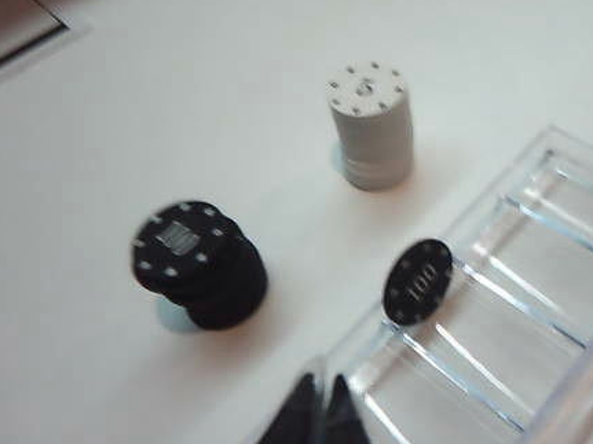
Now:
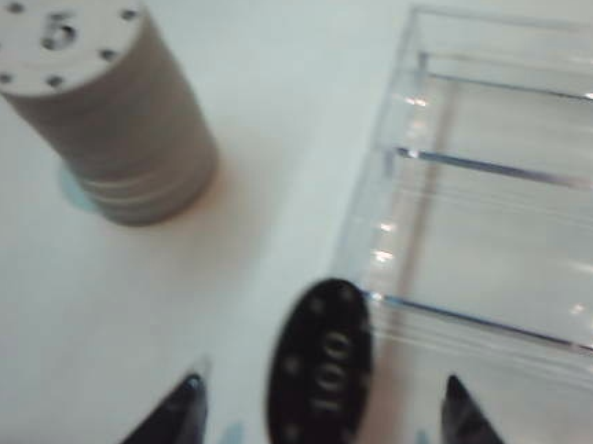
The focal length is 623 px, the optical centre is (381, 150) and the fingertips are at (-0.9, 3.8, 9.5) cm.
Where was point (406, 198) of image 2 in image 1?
[501, 227]
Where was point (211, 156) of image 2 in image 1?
[410, 165]
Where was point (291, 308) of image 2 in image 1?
[415, 244]
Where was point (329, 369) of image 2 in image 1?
[421, 280]
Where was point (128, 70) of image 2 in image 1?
[389, 115]
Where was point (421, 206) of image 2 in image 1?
[508, 234]
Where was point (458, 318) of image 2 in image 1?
[499, 298]
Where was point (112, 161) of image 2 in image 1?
[362, 153]
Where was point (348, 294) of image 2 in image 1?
[445, 252]
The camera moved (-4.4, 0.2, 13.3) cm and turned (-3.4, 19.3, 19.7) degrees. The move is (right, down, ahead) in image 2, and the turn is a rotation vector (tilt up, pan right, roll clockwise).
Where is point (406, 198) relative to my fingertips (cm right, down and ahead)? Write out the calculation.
Same point in image 1: (501, 227)
Lens distortion: small
Without the rotation = (501, 227) rotated by (3.4, -19.3, -19.7) degrees = (305, 181)
Disparity in x = 305 − 406 = -101 px
Pixels from centre = 305 − 381 = -76 px
Depth = (focal length × move right − pixels from centre × move ahead) ÷ disparity = (623 × (-4.4) − (-76) × 13.3) ÷ (-101) = (-2741.2 − (-1010.8)) ÷ (-101) = -1730.4 ÷ (-101) = 17.1 cm
Right of the camera = (x − centre x) × depth ÷ focal length = (406 − 381) × 17.1 ÷ 623 = 0.7 cm
Down from the camera = (y − centre y) × depth ÷ focal length = (198 − 150) × 17.1 ÷ 623 = 1.3 cm
Offset = (right, down, depth) − fingertips = (0.7, 1.3, 17.1) − (-0.9, 3.8, 9.5) = (1.6, -2.5, 7.6) cm
Is that point where the fingertips would close? no
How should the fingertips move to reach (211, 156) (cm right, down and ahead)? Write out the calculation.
Same point in image 1: (410, 165)
Lens distortion: small, but the shift is too small to rely on once the turn is undone
Depth ≈ 17.8 cm
Right of the camera = (x − centre x) × depth ÷ focal length = (211 − 381) × 17.8 ÷ 623 = -4.9 cm
Down from the camera = (y − centre y) × depth ÷ focal length = (156 − 150) × 17.8 ÷ 623 = 0.2 cm
Offset = (right, down, depth) − fingertips = (-4.9, 0.2, 17.8) − (-0.9, 3.8, 9.5) = (-4.0, -3.6, 8.3) cm
Is that point where the fingertips would close? no
